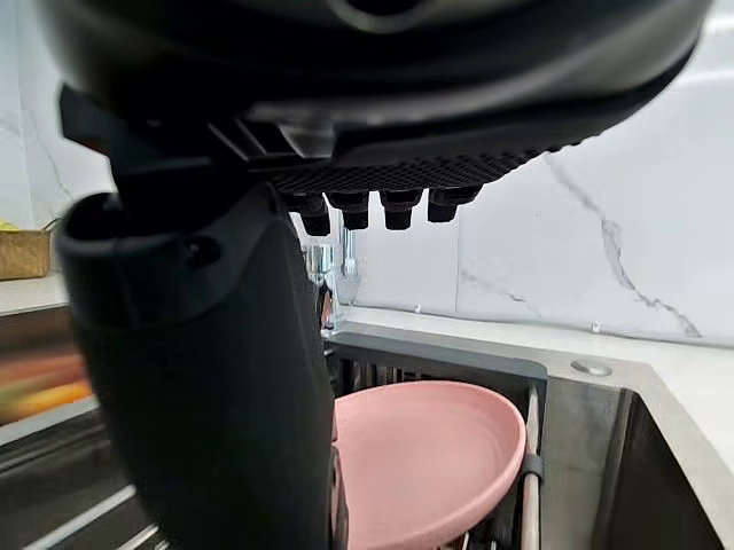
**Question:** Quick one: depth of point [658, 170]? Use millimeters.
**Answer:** about 373 millimeters

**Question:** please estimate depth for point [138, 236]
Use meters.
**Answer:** about 0.048 meters

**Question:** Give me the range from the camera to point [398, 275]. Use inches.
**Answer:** about 20.2 inches

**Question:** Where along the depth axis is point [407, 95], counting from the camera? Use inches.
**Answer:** about 1.8 inches

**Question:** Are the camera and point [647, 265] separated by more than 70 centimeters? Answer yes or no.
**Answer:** no

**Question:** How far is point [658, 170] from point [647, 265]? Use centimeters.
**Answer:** about 10.4 centimeters

